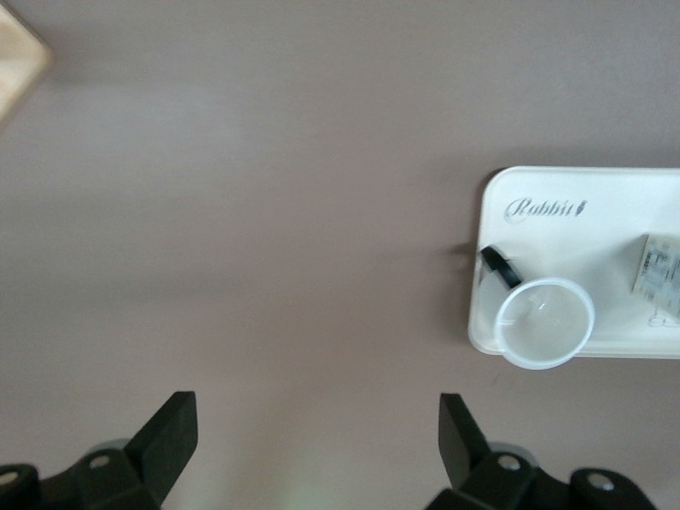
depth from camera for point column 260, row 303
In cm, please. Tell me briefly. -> The camera is 50.0 cm from point column 260, row 303.
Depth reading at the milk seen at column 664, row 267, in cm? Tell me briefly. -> Estimated at 42.8 cm.
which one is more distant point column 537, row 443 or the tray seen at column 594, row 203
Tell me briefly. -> Farther: point column 537, row 443
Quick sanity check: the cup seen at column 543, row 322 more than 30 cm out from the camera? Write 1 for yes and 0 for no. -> 1
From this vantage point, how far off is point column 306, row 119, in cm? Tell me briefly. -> I'd say 43.9 cm.
